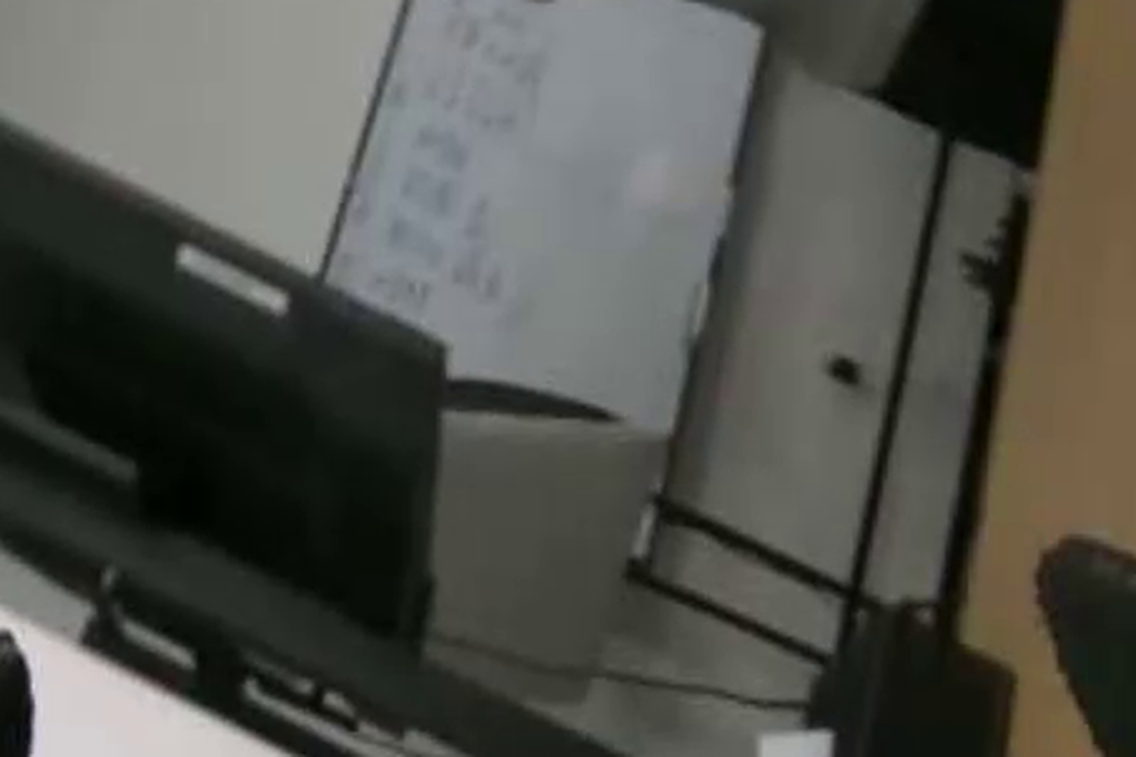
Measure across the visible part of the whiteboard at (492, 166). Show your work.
True size ~ 88.4 cm
Edges: (366, 130), (720, 232)
Apparent size = sqrt((720 - 366)**2 + (232 - 130)**2) = 368 px
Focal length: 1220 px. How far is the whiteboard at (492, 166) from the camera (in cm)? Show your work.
Depth = focal length * true size / apparent size = 1220 * 88.4 / 368 = 293.1 cm
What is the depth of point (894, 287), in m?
3.225
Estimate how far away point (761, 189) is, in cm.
325.3
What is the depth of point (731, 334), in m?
3.174
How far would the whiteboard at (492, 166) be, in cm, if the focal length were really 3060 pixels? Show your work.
Depth = focal length * true size / apparent size = 3060 * 88.4 / 368 = 735.1 cm
